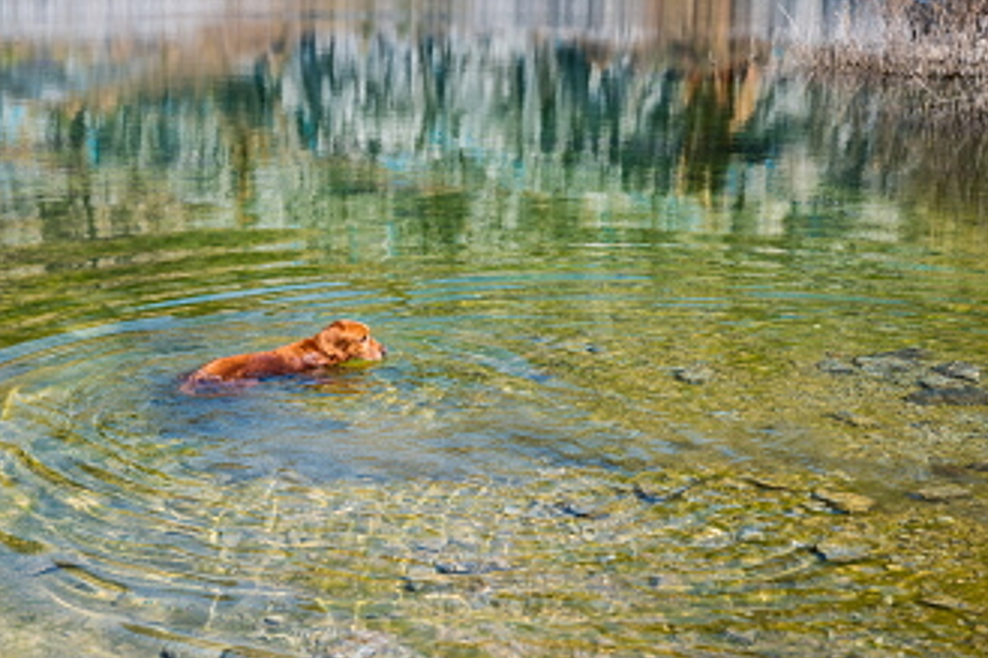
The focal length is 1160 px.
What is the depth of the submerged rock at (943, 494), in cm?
473.4
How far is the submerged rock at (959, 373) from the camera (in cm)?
626.2
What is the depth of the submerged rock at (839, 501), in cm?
466.8
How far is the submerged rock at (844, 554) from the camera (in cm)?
426.8
